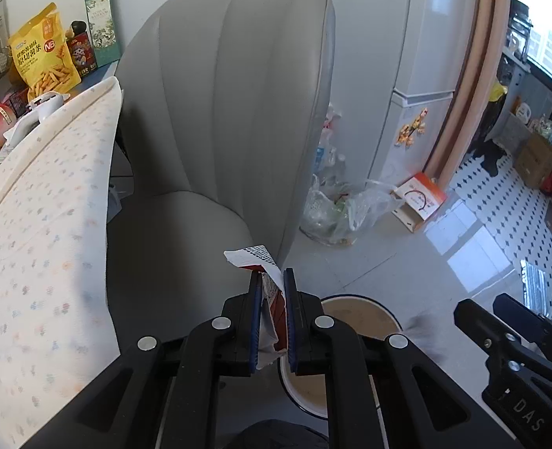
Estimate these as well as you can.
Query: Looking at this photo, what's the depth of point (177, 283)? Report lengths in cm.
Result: approx. 41.3 centimetres
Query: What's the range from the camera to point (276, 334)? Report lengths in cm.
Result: approx. 10.5 centimetres
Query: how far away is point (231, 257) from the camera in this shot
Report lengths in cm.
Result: approx. 13.5 centimetres
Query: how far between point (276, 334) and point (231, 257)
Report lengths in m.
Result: approx. 0.052 metres
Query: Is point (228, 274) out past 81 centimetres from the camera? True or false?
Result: false
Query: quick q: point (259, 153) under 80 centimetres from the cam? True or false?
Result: true
